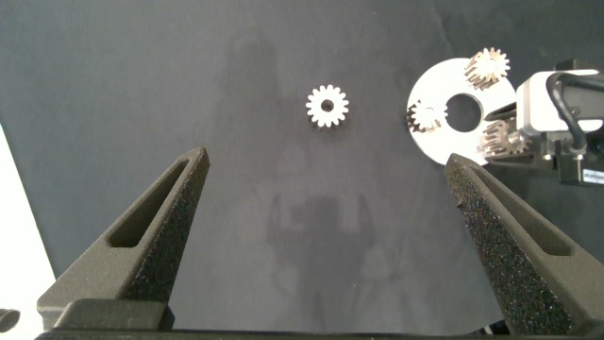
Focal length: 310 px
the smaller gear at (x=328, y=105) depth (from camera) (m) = 0.39
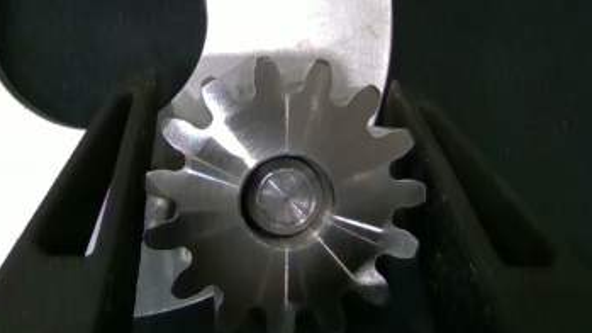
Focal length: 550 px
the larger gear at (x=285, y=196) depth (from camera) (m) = 0.10
